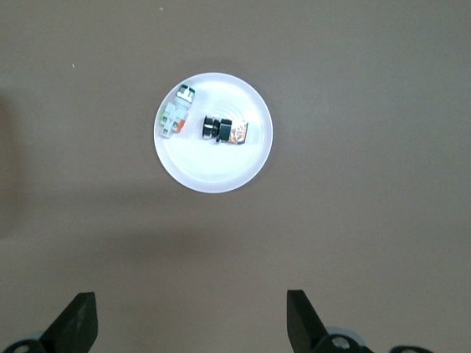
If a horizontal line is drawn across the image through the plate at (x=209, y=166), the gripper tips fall below it.
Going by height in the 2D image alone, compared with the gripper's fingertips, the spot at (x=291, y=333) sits lower.
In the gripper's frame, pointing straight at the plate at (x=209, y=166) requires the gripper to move up.
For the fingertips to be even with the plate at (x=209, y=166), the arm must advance 361 millimetres.
